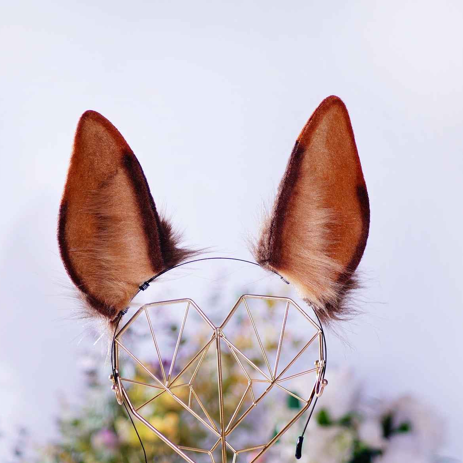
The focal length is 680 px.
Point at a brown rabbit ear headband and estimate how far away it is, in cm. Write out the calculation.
Location: (150, 244)
Edge pixels: (60, 223), (367, 211)
Size in pixels = √((367 − 60)² + (223 − 211)²) = 307 px
Actual size ≈ 19.1 cm
Distance from the camera = focal length × actual size / size in pixels = 680 × 19.1 / 307 = 42.3 cm
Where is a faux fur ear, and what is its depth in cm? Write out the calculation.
Location: (319, 213)
Edge pixels: (319, 318), (330, 96)
Size in pixels = √((330 − 319)² + (318 − 96)²) = 222 px
Actual size ≈ 13.8 cm
Distance from the camera = focal length × actual size / size in pixels = 680 × 13.8 / 222 = 42.3 cm
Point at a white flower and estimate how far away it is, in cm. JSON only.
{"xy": [327, 461], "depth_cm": 59.8}
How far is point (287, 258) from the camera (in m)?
0.425
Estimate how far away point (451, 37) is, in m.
0.691
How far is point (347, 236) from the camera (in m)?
0.433
